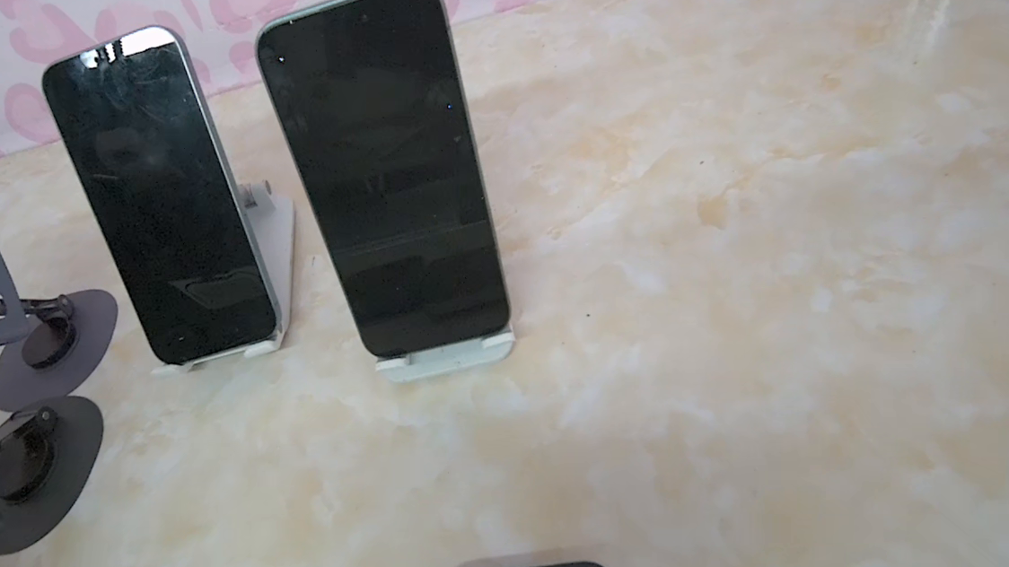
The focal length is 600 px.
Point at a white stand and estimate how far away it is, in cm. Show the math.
Position in the image: (480, 350)
Opposite edges: (383, 374), (514, 341)
Span in pixels = sqrt((514 - 383)^2 + (374 - 341)^2) = 135 px
Actual span: about 6.3 cm
Distance = focal length * actual span / span in pixels = 600 * 6.3 / 135 = 28.0 cm
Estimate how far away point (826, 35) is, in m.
0.367
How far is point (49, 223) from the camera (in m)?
0.469
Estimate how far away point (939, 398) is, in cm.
23.0
